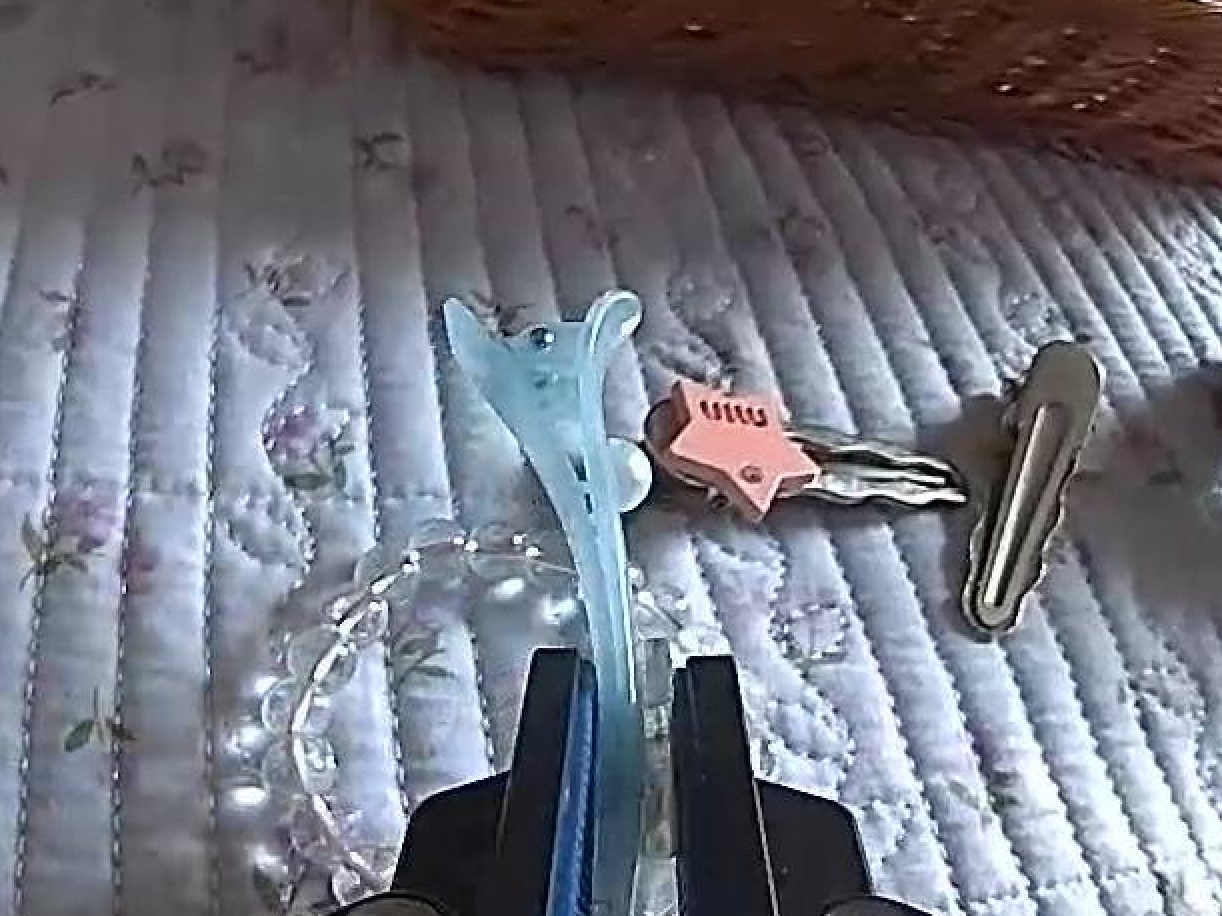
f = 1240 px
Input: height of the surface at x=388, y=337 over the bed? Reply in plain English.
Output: Relative to the bed, the height of the surface at x=388, y=337 is 0.0 centimetres.
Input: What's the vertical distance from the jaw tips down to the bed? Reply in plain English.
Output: To bring its tips level with the bed, the hand must descend 2.0 centimetres.
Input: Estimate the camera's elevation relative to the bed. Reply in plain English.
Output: The camera is 13.3 centimetres above the bed.
